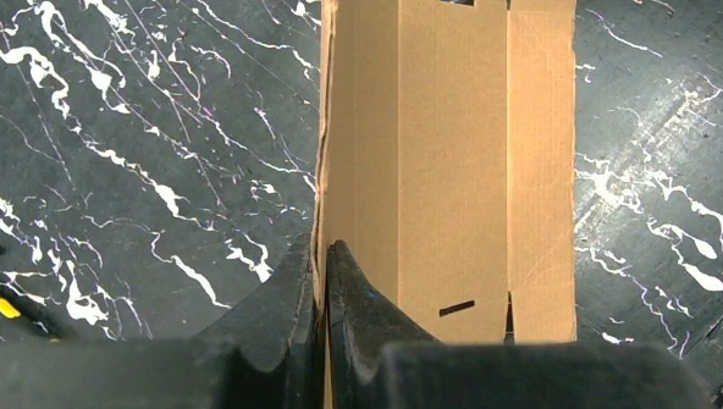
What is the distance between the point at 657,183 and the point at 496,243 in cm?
11.0

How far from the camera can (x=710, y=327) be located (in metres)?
0.343

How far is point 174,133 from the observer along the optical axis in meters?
0.398

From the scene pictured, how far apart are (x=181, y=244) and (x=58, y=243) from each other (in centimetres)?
11.6

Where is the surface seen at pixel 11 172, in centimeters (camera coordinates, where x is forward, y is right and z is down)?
(43.1, -29.9, -2.7)

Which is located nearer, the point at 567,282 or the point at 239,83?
the point at 567,282

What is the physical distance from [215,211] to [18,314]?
201 mm

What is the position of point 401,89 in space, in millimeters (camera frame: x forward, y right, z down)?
(260, 19, -57)

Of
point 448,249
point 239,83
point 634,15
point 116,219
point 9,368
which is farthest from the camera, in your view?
point 116,219

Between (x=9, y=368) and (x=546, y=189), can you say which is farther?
(x=546, y=189)

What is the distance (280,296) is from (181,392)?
0.067 m

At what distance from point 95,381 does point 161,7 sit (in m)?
0.417

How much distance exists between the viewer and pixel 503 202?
1.084 ft

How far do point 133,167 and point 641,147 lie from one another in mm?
363

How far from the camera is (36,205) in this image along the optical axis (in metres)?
0.429

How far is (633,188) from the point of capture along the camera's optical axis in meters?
0.342

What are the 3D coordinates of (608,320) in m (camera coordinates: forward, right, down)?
(0.353, 0.160, 0.075)

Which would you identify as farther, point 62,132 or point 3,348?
point 62,132

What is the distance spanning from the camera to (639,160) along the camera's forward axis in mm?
340

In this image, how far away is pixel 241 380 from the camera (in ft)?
0.128

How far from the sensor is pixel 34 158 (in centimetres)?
42.5

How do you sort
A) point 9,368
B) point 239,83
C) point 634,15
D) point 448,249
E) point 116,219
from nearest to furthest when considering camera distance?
point 9,368 < point 448,249 < point 634,15 < point 239,83 < point 116,219

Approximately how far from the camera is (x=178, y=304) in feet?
1.351
